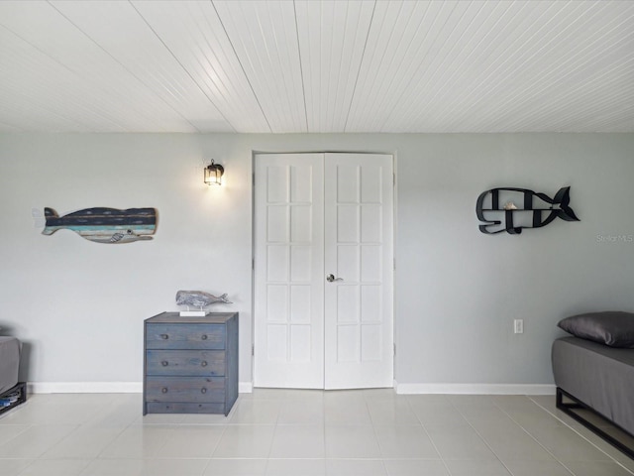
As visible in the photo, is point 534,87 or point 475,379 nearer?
point 534,87

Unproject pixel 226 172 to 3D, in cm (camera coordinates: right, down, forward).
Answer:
(-83, -60, 344)

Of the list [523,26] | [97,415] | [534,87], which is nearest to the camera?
[523,26]

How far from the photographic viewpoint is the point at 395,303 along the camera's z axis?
3.44 meters

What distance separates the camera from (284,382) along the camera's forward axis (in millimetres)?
3473

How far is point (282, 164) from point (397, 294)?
1.60 metres

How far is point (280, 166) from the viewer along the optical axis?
353 cm

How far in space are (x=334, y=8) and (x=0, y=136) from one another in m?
3.41

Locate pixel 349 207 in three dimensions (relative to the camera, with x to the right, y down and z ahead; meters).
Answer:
(0.30, -0.28, 3.51)

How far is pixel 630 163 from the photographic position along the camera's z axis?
3340mm

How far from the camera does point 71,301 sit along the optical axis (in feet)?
11.1

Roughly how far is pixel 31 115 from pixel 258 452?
3.04 meters

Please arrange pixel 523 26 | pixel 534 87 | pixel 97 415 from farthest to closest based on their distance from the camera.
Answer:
pixel 97 415 → pixel 534 87 → pixel 523 26

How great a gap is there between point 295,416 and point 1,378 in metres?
2.34

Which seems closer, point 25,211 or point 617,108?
point 617,108

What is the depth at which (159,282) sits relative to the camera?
3402 mm

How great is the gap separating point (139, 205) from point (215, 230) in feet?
2.38

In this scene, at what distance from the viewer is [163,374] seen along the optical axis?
2.95m

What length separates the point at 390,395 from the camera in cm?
335

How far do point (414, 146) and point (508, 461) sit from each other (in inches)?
98.4

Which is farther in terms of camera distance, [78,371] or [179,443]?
[78,371]

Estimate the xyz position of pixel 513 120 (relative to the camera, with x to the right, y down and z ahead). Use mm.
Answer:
(1599, -954, 3064)

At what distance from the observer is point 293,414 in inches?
117
